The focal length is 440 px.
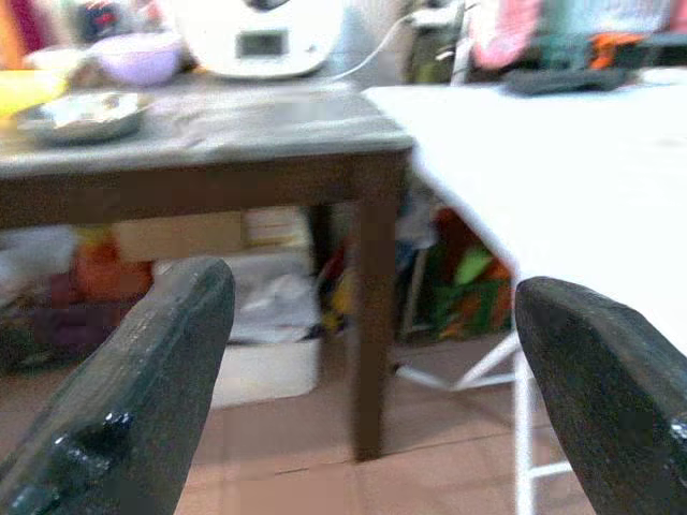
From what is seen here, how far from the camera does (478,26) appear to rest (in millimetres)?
778

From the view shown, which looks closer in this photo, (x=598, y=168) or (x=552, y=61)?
(x=598, y=168)

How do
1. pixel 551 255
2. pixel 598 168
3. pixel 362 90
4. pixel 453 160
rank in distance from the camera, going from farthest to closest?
pixel 362 90
pixel 453 160
pixel 598 168
pixel 551 255

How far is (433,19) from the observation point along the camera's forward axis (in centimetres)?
88.8

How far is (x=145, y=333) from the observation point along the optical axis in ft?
0.222

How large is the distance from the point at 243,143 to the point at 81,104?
25.0cm

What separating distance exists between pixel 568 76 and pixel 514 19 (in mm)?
143

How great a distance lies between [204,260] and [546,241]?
0.998 ft

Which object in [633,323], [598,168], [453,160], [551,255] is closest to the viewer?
[633,323]

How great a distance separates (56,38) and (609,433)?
3.978 feet

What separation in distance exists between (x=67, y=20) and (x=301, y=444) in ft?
3.426

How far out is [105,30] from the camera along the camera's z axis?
0.918 meters

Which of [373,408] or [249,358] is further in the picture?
[249,358]

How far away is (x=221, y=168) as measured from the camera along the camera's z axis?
533 mm

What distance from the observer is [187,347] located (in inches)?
2.84

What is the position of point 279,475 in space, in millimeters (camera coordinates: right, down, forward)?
(-138, 452, 893)

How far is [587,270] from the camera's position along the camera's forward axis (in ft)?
0.988

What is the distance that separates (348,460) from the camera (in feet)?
3.026

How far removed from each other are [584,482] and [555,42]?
0.972 meters

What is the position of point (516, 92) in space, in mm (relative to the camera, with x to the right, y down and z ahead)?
(303, -292, 774)

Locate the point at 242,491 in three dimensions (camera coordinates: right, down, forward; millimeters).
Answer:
(-208, 469, 863)

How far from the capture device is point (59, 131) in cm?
48.8

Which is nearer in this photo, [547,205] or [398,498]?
[547,205]
